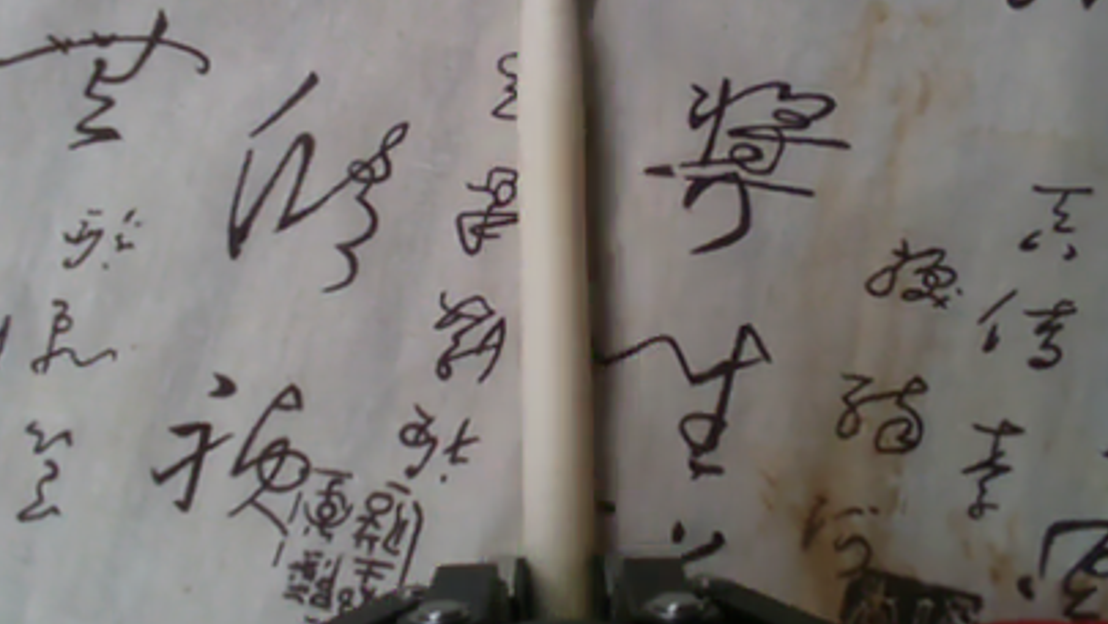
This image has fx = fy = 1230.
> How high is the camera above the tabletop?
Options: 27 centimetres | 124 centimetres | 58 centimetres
27 centimetres
